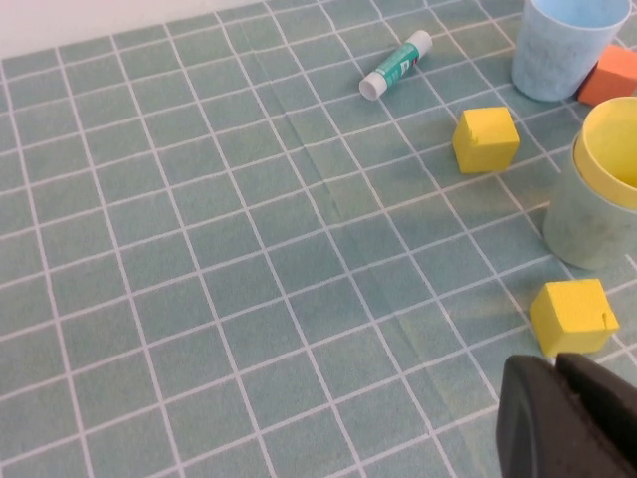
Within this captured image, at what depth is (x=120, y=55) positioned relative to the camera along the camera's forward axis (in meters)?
0.534

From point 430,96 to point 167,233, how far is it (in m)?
0.248

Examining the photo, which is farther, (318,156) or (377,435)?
(318,156)

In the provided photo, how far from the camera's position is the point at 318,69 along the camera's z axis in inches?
20.92

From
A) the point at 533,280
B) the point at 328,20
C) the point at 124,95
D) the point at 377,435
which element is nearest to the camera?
the point at 377,435

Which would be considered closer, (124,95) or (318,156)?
(318,156)

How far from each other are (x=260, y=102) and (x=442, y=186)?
16.8 cm

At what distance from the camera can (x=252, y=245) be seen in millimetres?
432

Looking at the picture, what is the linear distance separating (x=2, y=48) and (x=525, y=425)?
55.7 centimetres

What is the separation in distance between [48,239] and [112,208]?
0.160 feet

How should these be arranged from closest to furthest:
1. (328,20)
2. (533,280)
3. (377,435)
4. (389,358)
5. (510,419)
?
1. (510,419)
2. (377,435)
3. (389,358)
4. (533,280)
5. (328,20)

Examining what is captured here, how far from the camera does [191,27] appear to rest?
555 mm

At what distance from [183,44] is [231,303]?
0.265 meters

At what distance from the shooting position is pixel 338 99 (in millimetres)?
512

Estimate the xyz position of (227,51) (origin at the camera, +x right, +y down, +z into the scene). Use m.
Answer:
(-0.082, -0.173, 0.540)

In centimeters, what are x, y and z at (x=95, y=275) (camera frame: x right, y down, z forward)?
(-15.4, 2.0, 41.7)

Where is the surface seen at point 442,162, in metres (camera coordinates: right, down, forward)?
(0.096, -0.065, 0.477)

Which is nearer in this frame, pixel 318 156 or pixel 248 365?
pixel 248 365

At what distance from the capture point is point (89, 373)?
37.9 cm

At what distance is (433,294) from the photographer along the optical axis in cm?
41.4

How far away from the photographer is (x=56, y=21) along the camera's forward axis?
0.520 metres

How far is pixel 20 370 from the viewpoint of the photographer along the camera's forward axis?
1.242 feet

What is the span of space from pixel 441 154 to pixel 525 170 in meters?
0.065
